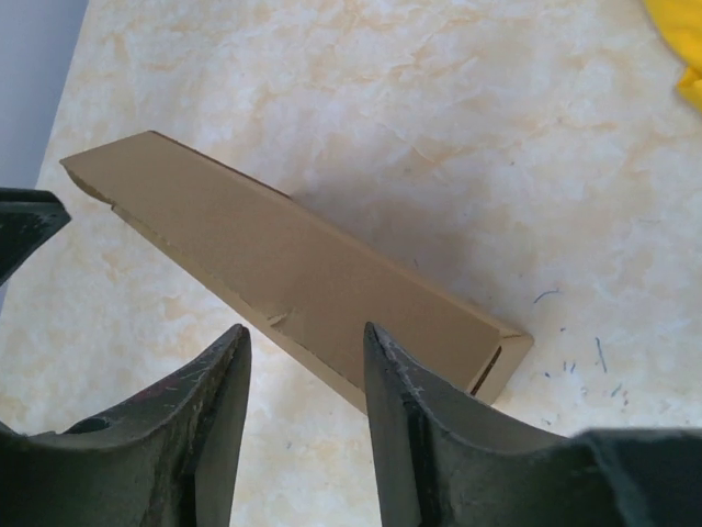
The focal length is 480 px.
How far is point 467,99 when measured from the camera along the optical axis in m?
0.411

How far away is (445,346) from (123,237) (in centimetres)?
48.8

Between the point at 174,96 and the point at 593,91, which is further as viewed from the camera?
the point at 174,96

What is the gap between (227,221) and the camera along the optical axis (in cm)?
24.6

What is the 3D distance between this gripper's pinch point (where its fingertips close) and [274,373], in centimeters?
32.2

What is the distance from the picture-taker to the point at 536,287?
1.214 feet

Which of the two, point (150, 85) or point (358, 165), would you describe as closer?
point (358, 165)

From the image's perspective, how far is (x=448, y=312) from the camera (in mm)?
212

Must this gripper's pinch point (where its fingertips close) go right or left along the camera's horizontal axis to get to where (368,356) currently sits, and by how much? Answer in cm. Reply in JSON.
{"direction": "right", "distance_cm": 1.8}

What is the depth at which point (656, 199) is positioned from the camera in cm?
34.6

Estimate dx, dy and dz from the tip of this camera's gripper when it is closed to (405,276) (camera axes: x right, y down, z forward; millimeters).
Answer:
(39, -16, 78)

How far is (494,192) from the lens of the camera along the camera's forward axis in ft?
1.286

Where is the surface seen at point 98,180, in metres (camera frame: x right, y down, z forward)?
(-0.145, -0.047, 0.262)

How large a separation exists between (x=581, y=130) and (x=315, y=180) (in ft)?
0.755

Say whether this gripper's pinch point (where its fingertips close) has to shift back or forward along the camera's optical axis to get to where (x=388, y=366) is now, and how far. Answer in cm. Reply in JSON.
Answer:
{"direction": "back", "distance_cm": 4.2}

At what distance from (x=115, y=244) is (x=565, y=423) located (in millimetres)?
515

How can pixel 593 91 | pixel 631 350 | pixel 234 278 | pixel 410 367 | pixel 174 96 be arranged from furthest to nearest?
pixel 174 96 → pixel 593 91 → pixel 631 350 → pixel 234 278 → pixel 410 367

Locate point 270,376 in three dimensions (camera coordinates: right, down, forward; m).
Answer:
(-0.079, 0.109, 0.455)

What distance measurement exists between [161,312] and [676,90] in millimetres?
508

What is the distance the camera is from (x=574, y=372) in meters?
0.352

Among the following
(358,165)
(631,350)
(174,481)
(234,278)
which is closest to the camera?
(174,481)

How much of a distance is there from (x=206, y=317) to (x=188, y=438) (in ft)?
1.452

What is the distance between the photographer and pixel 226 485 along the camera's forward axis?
0.335 feet

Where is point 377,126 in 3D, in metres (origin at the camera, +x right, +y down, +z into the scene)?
(0.024, -0.126, 0.443)

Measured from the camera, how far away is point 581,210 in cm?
36.4

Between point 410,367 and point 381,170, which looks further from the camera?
point 381,170

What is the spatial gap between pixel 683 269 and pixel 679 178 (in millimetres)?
64
